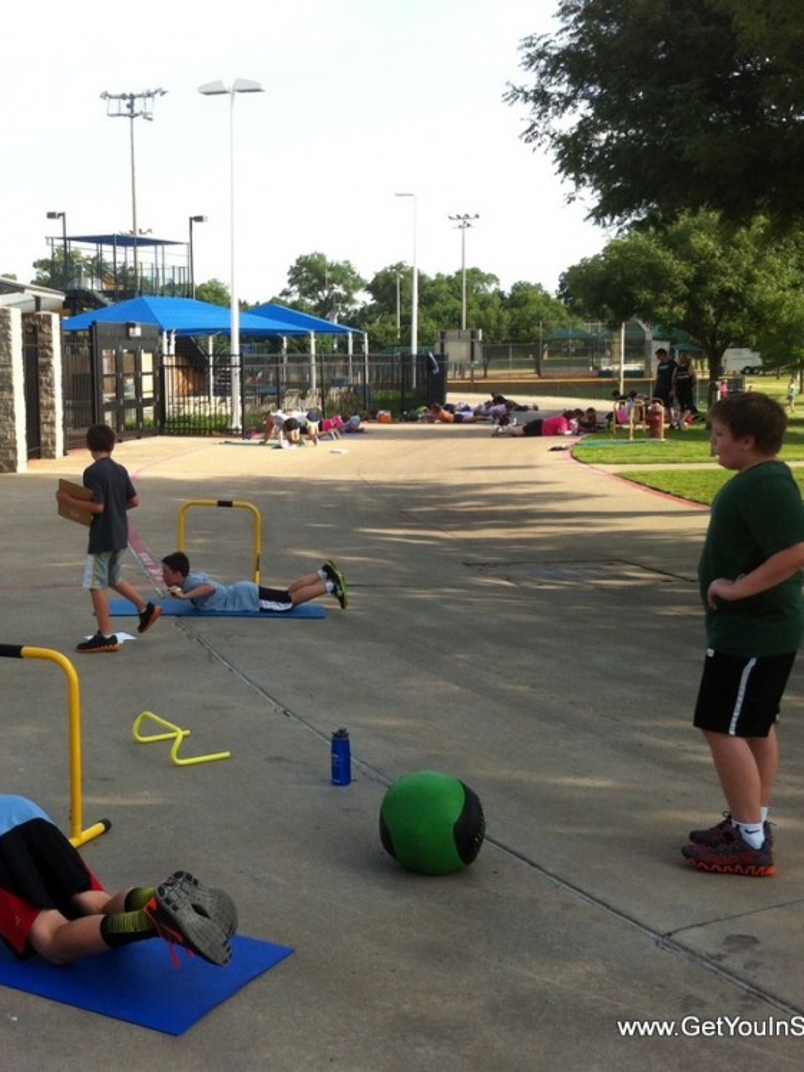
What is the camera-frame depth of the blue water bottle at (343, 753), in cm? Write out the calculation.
Edges: (339, 728), (342, 787)
True span parallel to the image plane ≈ 29.3 cm
Apparent span = √((342 − 339)² + (787 − 728)²) = 59 px
Focal length ≈ 1290 px
Depth = focal length × true span ÷ apparent span = 1290 × 29.3 ÷ 59 = 640.6 cm
